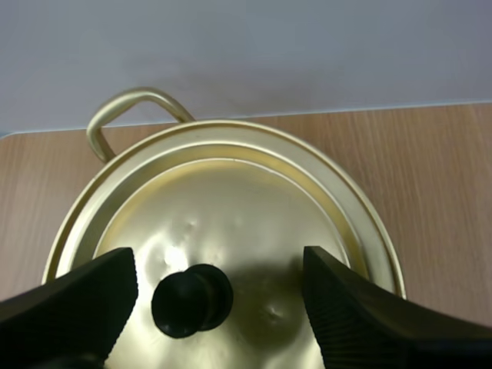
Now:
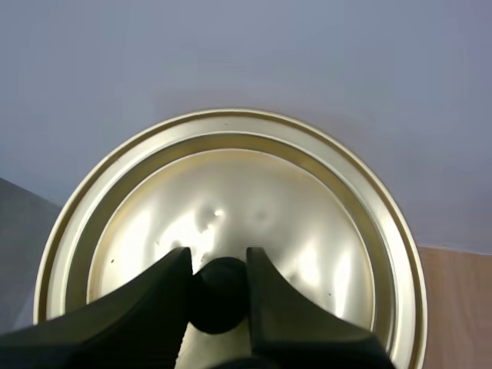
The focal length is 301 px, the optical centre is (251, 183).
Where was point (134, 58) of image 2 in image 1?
out of view
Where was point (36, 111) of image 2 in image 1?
out of view
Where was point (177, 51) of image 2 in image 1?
out of view
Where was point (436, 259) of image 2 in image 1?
[479, 117]
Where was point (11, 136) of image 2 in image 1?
out of view
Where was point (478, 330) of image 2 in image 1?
out of view
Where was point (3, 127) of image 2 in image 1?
out of view
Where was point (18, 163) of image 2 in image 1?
out of view
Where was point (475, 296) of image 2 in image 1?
out of view
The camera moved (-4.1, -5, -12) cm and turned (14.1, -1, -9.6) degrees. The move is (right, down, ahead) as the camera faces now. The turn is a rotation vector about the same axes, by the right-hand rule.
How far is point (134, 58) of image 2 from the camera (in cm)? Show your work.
Match in image 1: out of view, so can't triangulate
Depth by eye: about 24.2 cm
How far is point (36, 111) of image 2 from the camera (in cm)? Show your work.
Match in image 1: out of view, so can't triangulate
Depth by eye: about 27.0 cm
